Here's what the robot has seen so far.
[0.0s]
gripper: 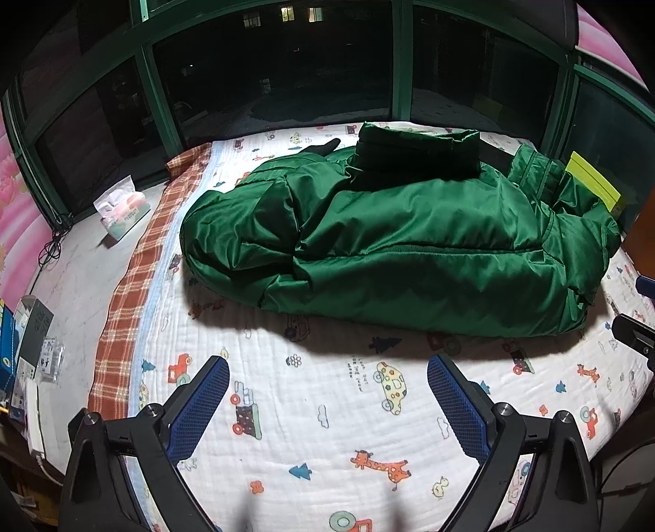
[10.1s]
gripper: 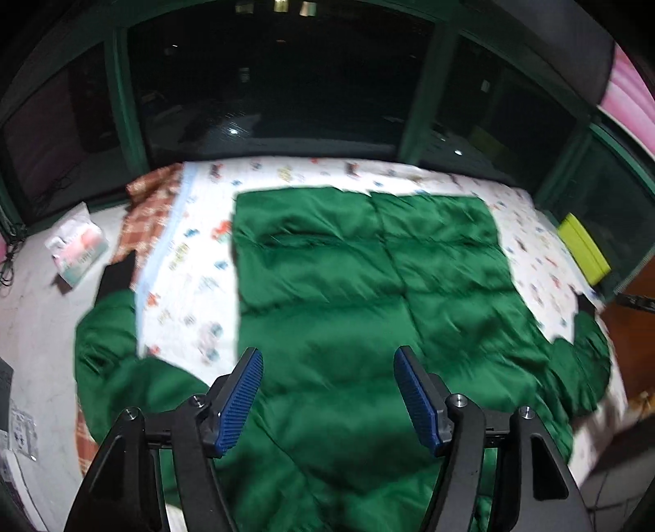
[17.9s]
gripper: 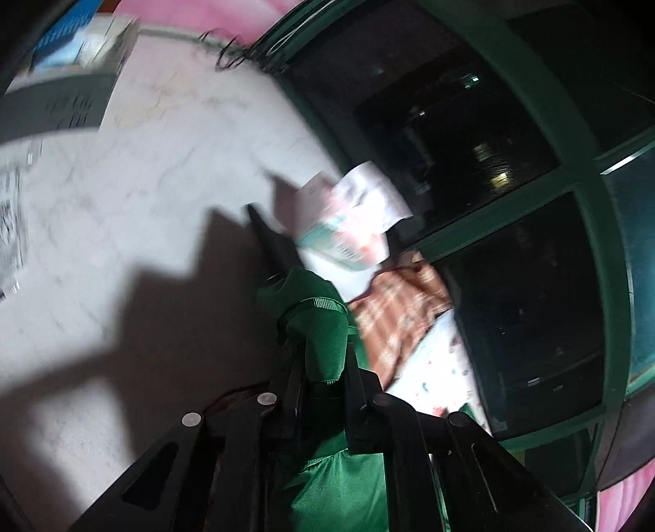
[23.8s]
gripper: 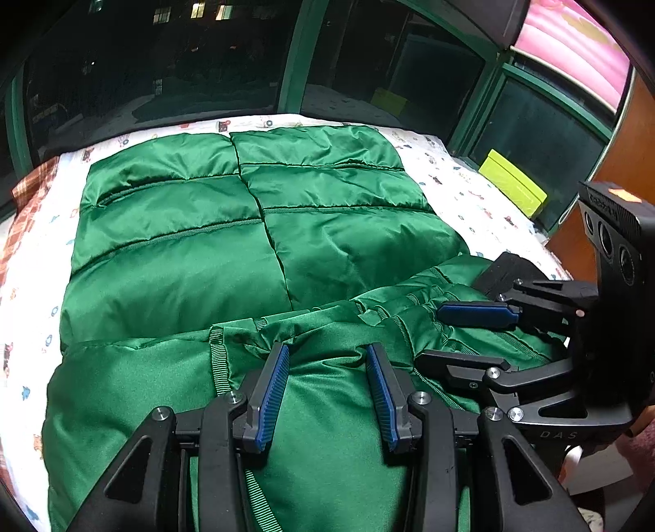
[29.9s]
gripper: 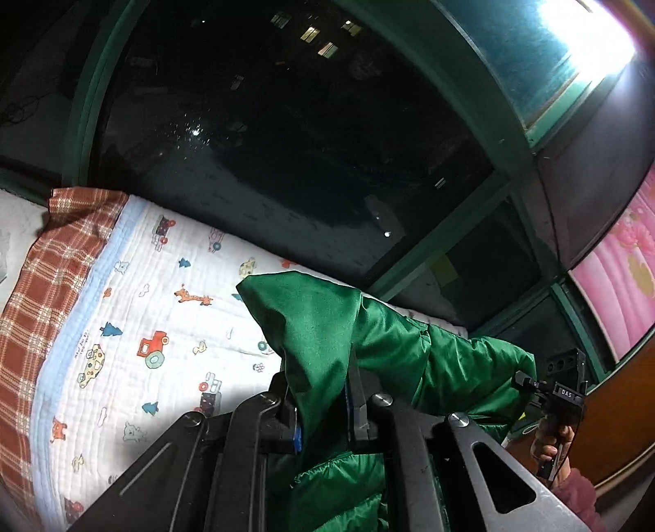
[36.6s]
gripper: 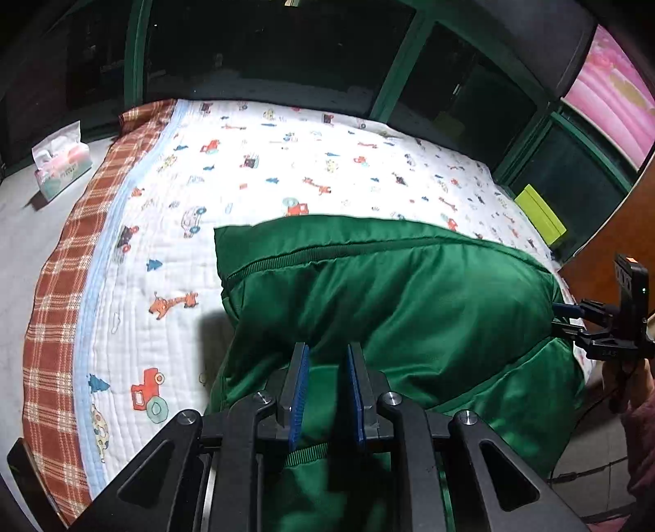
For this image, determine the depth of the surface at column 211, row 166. Around 33.6cm.
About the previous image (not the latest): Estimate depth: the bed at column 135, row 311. The depth is 23.0cm.
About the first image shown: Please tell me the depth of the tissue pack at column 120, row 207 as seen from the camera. Somewhere near 48.1cm.
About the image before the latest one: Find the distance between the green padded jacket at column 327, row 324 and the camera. About 10.0cm from the camera.
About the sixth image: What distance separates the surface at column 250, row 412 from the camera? It's roughly 6.7cm from the lens.
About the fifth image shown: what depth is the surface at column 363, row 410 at 7.5cm from the camera.
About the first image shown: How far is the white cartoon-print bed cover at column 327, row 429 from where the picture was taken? 22.9cm or so.
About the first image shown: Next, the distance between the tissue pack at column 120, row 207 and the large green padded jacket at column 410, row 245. Best guess: 69.3cm.
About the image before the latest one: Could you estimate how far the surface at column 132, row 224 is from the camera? About 26.7cm.
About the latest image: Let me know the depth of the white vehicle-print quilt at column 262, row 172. I'd say 36.1cm.
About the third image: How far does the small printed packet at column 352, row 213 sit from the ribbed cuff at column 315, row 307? Somewhere around 21.0cm.
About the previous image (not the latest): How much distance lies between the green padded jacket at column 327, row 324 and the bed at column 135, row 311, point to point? I'd say 25.8cm.
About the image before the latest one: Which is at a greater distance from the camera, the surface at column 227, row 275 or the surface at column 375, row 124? It's the surface at column 227, row 275.
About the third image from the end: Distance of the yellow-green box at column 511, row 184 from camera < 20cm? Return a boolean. false
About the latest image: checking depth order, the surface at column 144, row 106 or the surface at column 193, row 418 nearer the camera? The surface at column 193, row 418, it seems.
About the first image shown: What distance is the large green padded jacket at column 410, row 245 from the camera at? I'd say 23.5cm.
